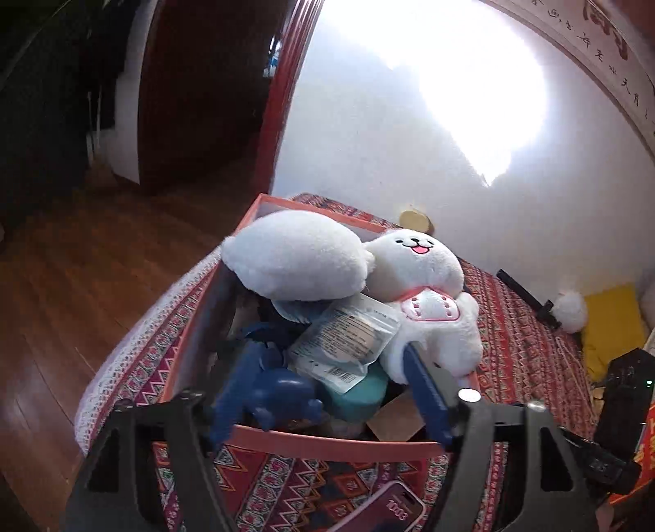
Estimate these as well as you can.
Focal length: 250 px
Between the spot at pixel (445, 105) and the spot at pixel (152, 195), the one more in the foreground is the spot at pixel (445, 105).
Measured in 3D, the distance from the spot at pixel (152, 195) to the spot at pixel (133, 173) is 196mm.
Comparing the spot at pixel (388, 267) with the spot at pixel (317, 68), the object at greater depth is the spot at pixel (317, 68).
The distance from the spot at pixel (243, 482) to the spot at pixel (317, 68) is 913mm.
Measured point to point, the spot at pixel (164, 151) and the spot at pixel (388, 267) are 1411mm apart.
Checking the spot at pixel (243, 482) against the spot at pixel (133, 173), the one with less depth is the spot at pixel (243, 482).
The depth of the spot at pixel (164, 151) is 1042mm.
